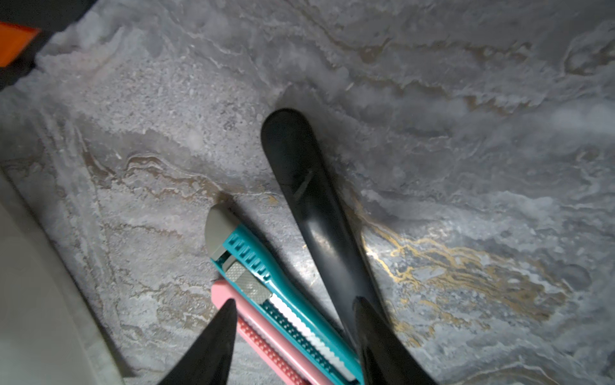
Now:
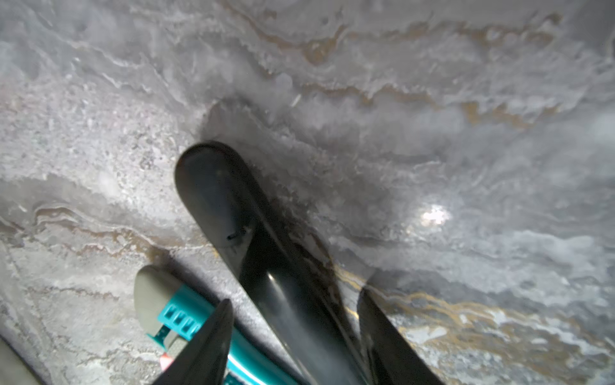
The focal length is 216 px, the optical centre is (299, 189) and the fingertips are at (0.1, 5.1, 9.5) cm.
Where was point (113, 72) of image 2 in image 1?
[218, 57]
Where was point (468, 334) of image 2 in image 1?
[461, 274]
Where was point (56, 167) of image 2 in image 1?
[156, 125]
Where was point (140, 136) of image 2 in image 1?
[228, 104]
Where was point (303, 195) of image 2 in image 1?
[346, 156]
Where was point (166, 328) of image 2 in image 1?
[227, 254]
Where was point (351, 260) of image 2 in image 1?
[376, 210]
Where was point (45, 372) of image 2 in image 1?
[98, 303]
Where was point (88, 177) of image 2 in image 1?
[180, 134]
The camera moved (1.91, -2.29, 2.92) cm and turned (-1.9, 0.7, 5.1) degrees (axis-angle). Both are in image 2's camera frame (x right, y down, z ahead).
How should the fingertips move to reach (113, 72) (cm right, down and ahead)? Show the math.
Same point in image 1: (218, 57)
Lens distortion: small
Corrected for the turn = (218, 57) rotated by (1.9, -0.7, -5.1) degrees = (201, 54)
Shift in x = 201 - 113 = 88 px
Pixels from centre = 201 - 299 = -98 px
Depth = (focal length · move right - pixels from centre · move ahead) / shift = (216 · 1.91 - (-98) · 2.92) / 88 = (412.56 - (-286.16)) / 88 = 698.72 / 88 = 7.9 cm
Right of the camera ≈ -6.8 cm
Down from the camera ≈ -4.0 cm
Offset = (right, down, depth) - fingertips = (-6.8, -4.0, 7.9) - (0.1, 5.1, 9.5) = (-6.9, -9.1, -1.6) cm
Would closing now pinch that exact spot? no
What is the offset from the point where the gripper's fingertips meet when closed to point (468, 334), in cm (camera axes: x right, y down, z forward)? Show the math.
Same point in image 1: (461, 274)
Lens distortion: small
Corrected for the turn = (461, 274) rotated by (1.9, -0.7, -5.1) degrees = (462, 251)
Shift in y = 251 - 334 = -83 px
Pixels from centre = 251 - 189 = 62 px
Depth = (focal length · move down - pixels from centre · move ahead) / shift = (216 · (-2.29) - 62 · 2.92) / (-83) = (-494.64 - 181.04) / (-83) = -675.68 / (-83) = 8.1 cm
Right of the camera ≈ 6.4 cm
Down from the camera ≈ 5.1 cm
Offset = (right, down, depth) - fingertips = (6.4, 5.1, 8.1) - (0.1, 5.1, 9.5) = (6.3, 0.0, -1.4) cm
Would closing now pinch that exact spot? no
